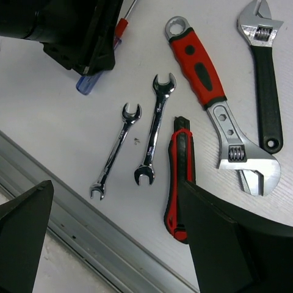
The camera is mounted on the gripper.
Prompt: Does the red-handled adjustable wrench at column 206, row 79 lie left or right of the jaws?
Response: right

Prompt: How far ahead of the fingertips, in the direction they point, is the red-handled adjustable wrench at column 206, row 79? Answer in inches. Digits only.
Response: 7.1

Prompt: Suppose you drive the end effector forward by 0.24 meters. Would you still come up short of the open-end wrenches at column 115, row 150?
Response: nope

